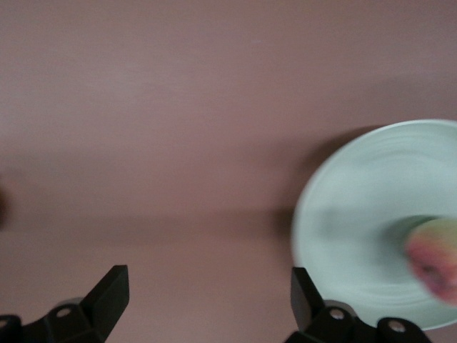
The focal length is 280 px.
the red fruit at x=430, y=246 left-right relation to gripper: right
remaining end effector advance to the red fruit at x=430, y=246 (cm): 9
